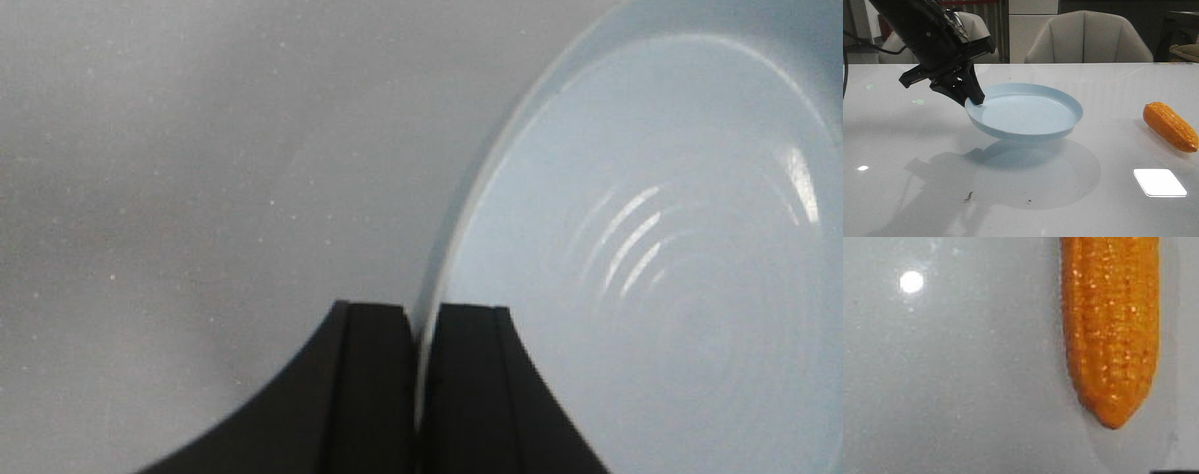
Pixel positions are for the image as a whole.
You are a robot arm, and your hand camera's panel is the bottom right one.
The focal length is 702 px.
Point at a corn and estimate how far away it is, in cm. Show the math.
Location: (1113, 274)
Endpoints: (1061, 281), (1159, 282)
Apparent size = √((1159 - 1061)² + (282 - 281)²) = 98 px
True size ≈ 4.1 cm
Distance from the camera = focal length · true size / apparent size = 702 · 4.1 / 98 = 29.4 cm
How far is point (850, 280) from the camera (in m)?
0.342
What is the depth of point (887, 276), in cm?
34.1
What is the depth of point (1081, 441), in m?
0.297
